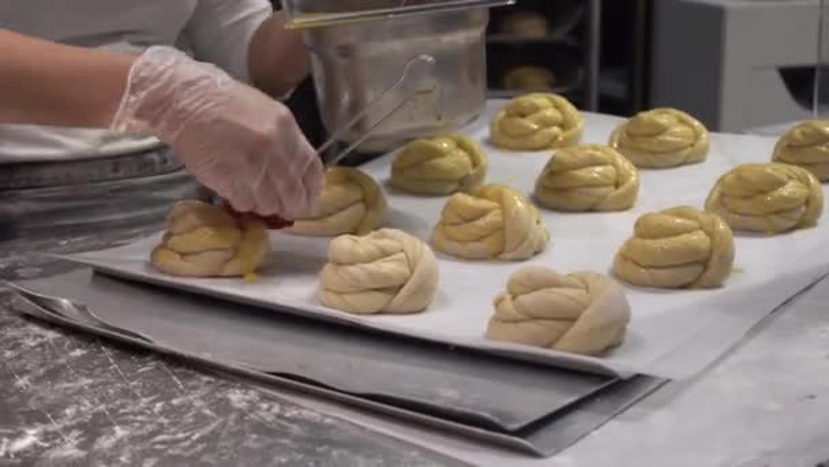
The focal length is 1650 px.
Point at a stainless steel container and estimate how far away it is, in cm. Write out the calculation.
Location: (383, 64)
Edges: (317, 88), (486, 59)
Span in pixels = √((486 - 317)² + (88 - 59)²) = 171 px
Actual span ≈ 14.2 cm
Depth = focal length × actual span / span in pixels = 1650 × 14.2 / 171 = 137.0 cm
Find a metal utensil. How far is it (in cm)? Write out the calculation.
Location: (402, 90)
Edges: (233, 216), (435, 63)
Span in pixels = √((435 - 233)² + (216 - 63)²) = 253 px
Actual span ≈ 20.6 cm
Depth = focal length × actual span / span in pixels = 1650 × 20.6 / 253 = 134.3 cm
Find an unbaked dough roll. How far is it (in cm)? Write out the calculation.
Location: (561, 312)
Edges: (495, 307), (629, 314)
Span in pixels = √((629 - 495)² + (314 - 307)²) = 134 px
Actual span ≈ 9.3 cm
Depth = focal length × actual span / span in pixels = 1650 × 9.3 / 134 = 114.5 cm
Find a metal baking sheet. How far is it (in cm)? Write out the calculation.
Location: (332, 352)
Edges: (21, 283), (606, 385)
Span in pixels = √((606 - 21)² + (385 - 283)²) = 594 px
Actual span ≈ 41.7 cm
Depth = focal length × actual span / span in pixels = 1650 × 41.7 / 594 = 115.8 cm
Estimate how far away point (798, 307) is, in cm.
122.4
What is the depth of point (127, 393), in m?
1.124
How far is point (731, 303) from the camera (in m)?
1.233
